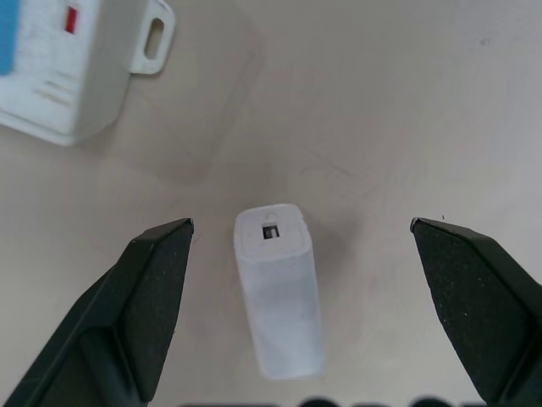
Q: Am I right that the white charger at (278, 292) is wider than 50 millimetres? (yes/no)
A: No.
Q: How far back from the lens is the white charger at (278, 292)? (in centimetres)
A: 10.1 centimetres.
